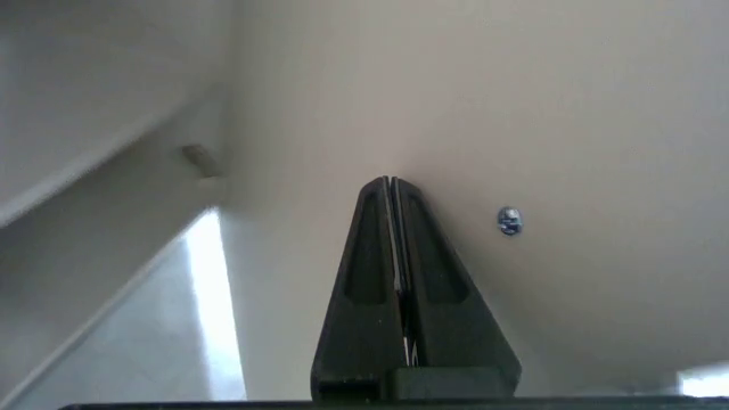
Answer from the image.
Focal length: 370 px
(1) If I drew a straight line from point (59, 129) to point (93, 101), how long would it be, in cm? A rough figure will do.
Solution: around 4 centimeters
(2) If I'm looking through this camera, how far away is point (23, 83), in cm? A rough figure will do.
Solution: around 34 centimeters
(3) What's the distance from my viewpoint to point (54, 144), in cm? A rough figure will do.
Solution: around 32 centimeters
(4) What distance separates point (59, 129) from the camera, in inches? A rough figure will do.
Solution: around 13 inches
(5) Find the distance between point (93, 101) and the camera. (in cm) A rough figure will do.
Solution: around 35 centimeters
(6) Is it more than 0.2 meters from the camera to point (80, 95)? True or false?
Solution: true
